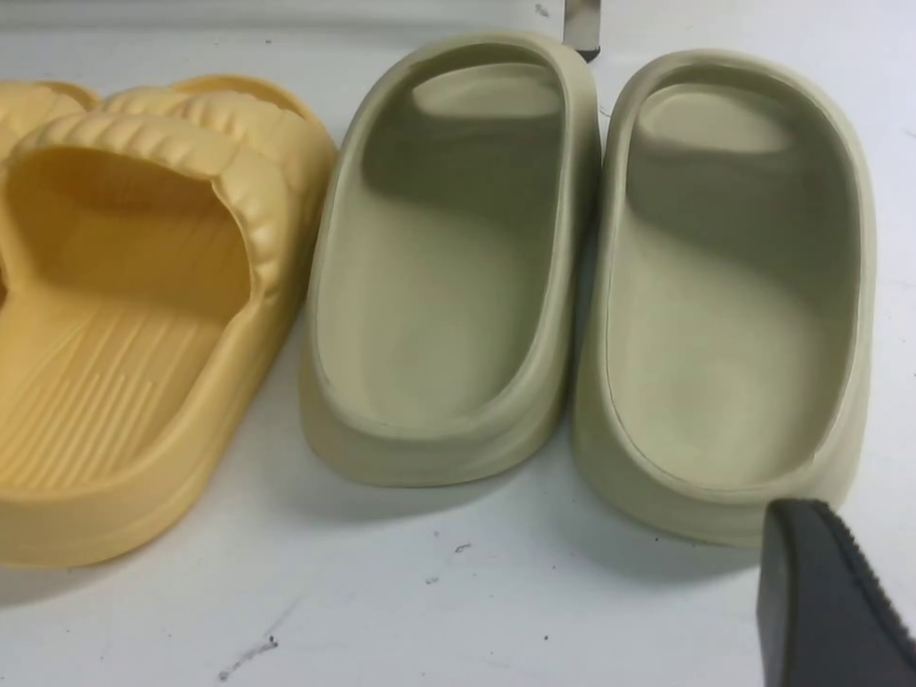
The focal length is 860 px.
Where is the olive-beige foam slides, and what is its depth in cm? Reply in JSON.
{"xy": [447, 306], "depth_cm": 31.7}
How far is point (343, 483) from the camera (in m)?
0.301
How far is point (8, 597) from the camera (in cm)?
27.8
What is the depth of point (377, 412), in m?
0.291
